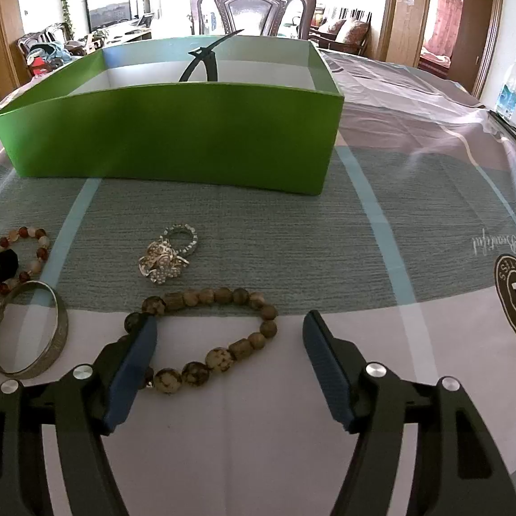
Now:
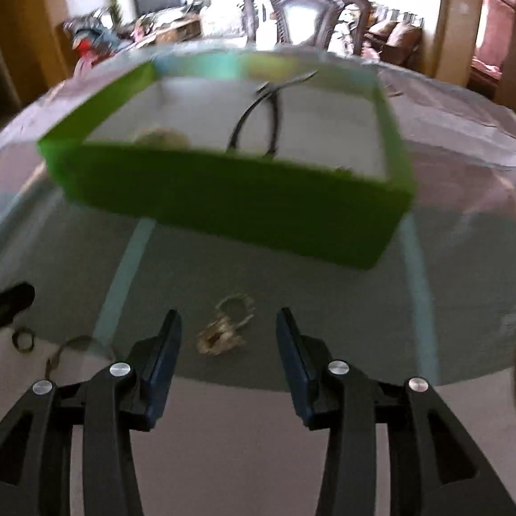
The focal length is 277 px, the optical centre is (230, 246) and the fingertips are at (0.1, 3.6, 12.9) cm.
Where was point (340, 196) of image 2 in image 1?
[272, 107]
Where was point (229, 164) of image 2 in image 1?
[170, 90]
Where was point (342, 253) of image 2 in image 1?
[285, 177]
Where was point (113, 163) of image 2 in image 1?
[63, 116]
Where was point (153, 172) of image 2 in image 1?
[99, 117]
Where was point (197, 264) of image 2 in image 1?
[141, 206]
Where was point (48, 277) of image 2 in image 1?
out of view
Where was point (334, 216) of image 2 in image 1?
[270, 131]
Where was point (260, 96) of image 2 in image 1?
[195, 57]
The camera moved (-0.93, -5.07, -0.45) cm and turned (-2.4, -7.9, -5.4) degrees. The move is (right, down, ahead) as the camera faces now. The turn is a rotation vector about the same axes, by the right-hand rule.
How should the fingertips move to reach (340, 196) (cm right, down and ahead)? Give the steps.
Match in image 1: (272, 107)
Lens distortion: too large to triangulate
Estimated depth ≈ 13.3 cm
Right of the camera ≈ 5.6 cm
Down from the camera ≈ -2.6 cm
From the fingertips = (right, down, depth) - fingertips = (5.6, -2.6, 13.3) - (0.1, 3.6, 12.9) = (5.5, -6.2, 0.4) cm
Between the fingers? no
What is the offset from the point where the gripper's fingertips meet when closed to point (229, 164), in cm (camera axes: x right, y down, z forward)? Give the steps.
Match in image 1: (170, 90)
Lens distortion: too large to triangulate
Estimated depth ≈ 14.0 cm
Right of the camera ≈ -0.1 cm
Down from the camera ≈ -4.3 cm
From the fingertips = (right, down, depth) - fingertips = (-0.1, -4.3, 14.0) - (0.1, 3.6, 12.9) = (-0.2, -7.9, 1.1) cm
Between the fingers? no
